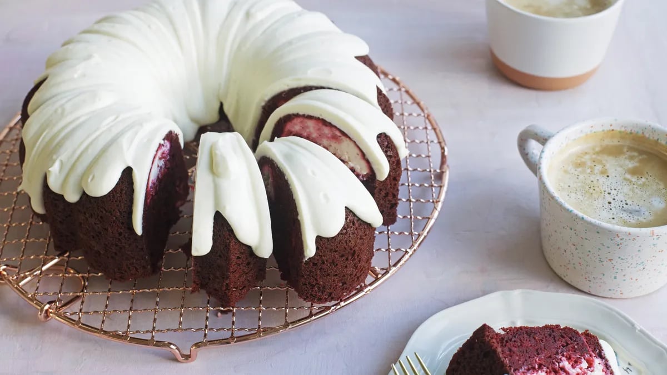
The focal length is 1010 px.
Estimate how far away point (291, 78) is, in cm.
60.7
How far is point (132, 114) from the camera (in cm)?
58.4
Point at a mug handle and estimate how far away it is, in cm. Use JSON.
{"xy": [532, 145], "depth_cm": 62.7}
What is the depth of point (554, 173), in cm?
59.5
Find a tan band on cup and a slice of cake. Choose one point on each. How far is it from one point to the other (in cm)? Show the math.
Tan band on cup: pixel (540, 80), depth ≈ 72.5 cm
Slice of cake: pixel (229, 219), depth ≈ 53.9 cm
Offset in the image plane ≈ 22.4 cm
Depth offset = 72.5 − 53.9 = 18.6 cm
Straight-line distance = √(offset in the image plane² + depth offset²) = √(22.4² + 18.6²) = 29.1 cm
